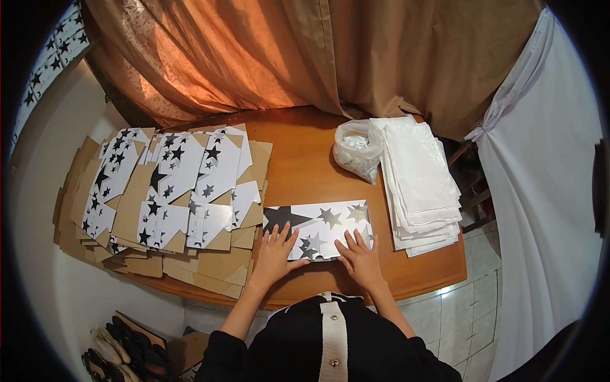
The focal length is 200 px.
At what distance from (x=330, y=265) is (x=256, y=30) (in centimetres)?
71.5

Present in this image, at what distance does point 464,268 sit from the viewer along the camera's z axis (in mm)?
495

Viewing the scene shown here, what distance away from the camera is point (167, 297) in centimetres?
118.3

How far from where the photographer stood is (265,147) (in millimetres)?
697

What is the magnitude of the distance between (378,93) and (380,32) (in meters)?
0.251

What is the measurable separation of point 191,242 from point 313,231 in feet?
1.209

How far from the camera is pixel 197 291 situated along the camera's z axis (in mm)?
498

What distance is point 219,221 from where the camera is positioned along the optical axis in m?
0.545

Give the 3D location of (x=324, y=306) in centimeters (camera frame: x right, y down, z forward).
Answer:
(2.8, 21.5, 31.2)

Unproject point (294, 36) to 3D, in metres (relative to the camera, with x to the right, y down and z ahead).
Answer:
(-0.046, -0.462, 0.462)

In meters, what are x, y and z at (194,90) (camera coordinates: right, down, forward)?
(-0.446, -0.376, 0.588)

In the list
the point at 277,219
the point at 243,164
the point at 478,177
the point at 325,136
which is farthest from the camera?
the point at 478,177

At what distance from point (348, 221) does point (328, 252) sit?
0.305 feet

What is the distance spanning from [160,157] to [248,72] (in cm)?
42.8

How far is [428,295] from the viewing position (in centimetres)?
105.1

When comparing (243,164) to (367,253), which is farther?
(243,164)

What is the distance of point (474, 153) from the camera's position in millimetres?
1149

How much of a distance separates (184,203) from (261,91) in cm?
46.9

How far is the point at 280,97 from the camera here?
0.703 m

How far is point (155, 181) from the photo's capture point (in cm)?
49.7

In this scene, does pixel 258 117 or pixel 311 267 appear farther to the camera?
pixel 258 117

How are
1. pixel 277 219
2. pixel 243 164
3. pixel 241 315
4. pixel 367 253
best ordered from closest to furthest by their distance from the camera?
pixel 241 315 < pixel 367 253 < pixel 277 219 < pixel 243 164

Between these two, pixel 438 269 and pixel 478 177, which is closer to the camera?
pixel 438 269
